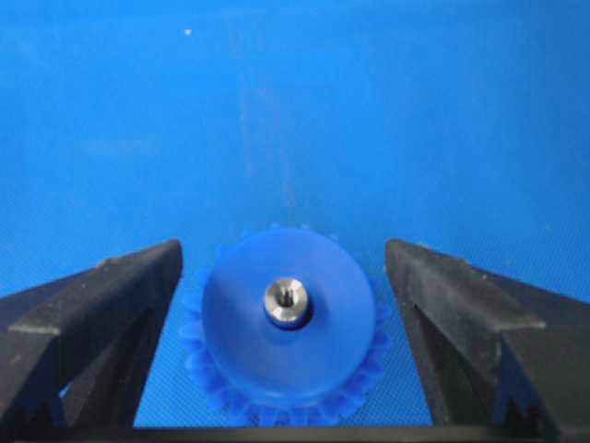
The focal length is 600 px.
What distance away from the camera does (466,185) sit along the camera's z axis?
0.233 meters

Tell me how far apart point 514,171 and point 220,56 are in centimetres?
12.9

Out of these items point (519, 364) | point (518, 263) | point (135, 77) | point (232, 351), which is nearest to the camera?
point (519, 364)

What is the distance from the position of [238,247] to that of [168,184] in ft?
0.219

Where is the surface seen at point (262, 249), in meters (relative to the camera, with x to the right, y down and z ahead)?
(-0.008, 0.006, 0.171)

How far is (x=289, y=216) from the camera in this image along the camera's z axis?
22.3 cm

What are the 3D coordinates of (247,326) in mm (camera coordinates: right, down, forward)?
(-12, 26, 161)

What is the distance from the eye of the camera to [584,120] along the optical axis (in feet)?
0.818

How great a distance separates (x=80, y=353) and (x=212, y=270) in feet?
0.238

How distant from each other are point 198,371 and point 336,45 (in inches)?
6.09

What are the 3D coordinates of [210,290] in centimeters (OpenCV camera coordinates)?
(-2.2, 1.7, 16.5)

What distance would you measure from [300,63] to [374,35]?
0.120ft

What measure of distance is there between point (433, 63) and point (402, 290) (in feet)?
0.477

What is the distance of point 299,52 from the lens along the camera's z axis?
25.5 centimetres

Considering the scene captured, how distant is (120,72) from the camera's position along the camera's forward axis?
246 mm

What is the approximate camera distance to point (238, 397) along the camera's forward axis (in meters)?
0.168

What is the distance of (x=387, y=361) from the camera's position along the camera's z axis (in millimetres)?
203

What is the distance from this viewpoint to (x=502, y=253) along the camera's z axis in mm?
222

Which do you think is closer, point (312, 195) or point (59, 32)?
point (312, 195)

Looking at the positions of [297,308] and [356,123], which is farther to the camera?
[356,123]

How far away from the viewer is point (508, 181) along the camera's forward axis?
0.772 ft

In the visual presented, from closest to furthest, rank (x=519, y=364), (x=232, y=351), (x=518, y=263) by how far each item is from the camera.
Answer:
(x=519, y=364) → (x=232, y=351) → (x=518, y=263)

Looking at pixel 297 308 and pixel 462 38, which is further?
pixel 462 38
